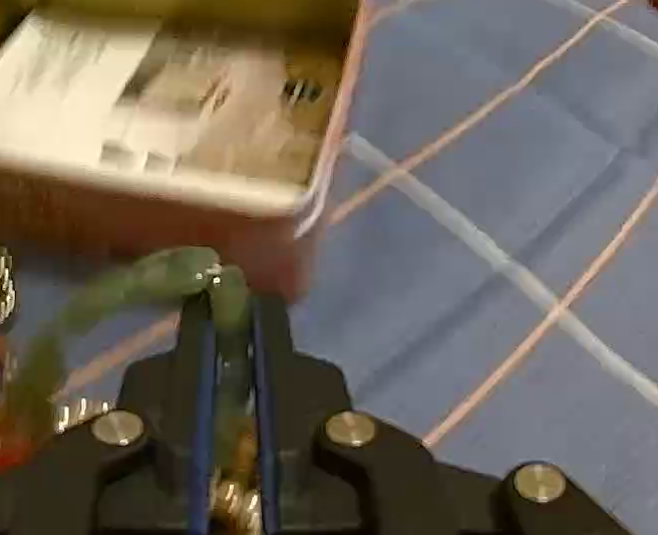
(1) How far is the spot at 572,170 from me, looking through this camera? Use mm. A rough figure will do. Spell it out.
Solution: two hundred sixty millimetres
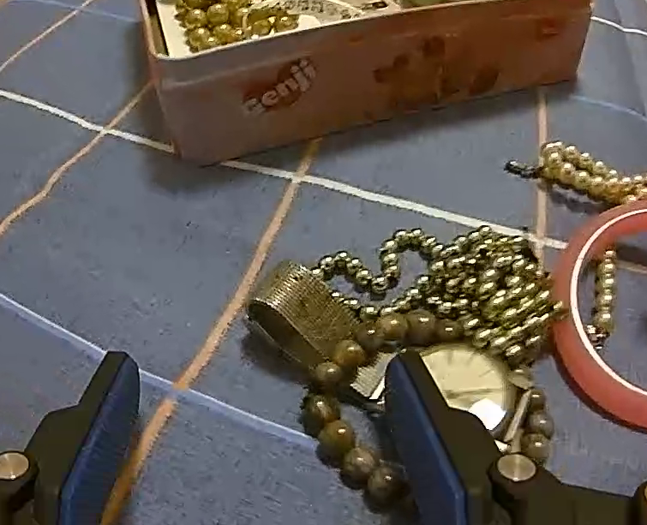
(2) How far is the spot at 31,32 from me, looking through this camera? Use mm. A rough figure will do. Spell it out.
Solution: two hundred fifty-seven millimetres
